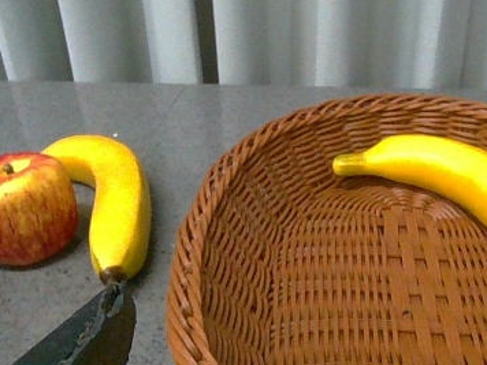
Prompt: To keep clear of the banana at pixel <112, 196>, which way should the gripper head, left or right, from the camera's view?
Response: Right.

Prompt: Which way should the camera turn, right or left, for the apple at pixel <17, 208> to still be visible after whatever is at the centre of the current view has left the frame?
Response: Left.

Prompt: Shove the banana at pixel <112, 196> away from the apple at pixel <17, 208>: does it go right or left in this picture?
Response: Right.

